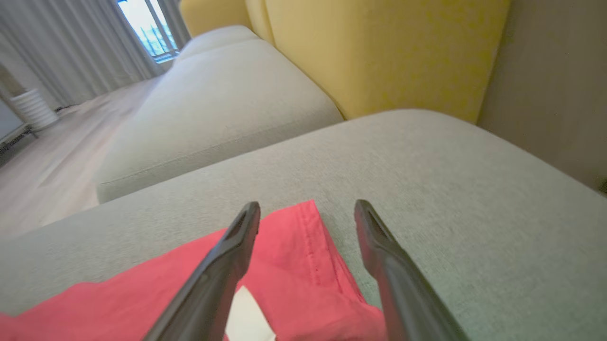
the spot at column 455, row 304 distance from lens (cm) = 14
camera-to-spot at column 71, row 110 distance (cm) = 264
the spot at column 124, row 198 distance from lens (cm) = 32
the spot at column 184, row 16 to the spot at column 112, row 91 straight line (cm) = 162
